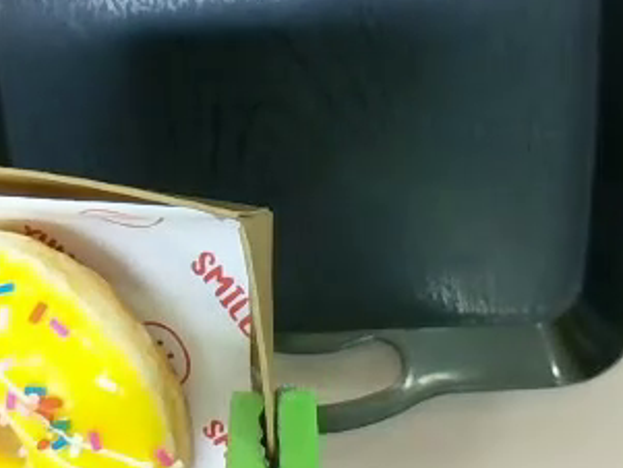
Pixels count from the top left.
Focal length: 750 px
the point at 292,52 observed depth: 29 centimetres
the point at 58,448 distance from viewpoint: 15 centimetres
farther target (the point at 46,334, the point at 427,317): the point at 427,317
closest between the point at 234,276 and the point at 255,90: the point at 234,276
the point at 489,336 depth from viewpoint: 34 centimetres
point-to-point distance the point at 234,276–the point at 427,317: 21 centimetres
